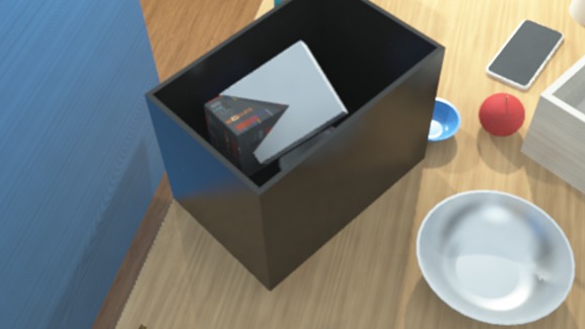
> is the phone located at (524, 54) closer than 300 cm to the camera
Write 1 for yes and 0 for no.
1
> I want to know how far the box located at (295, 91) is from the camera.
85.4 cm.
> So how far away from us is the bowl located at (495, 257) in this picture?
94.9 cm.
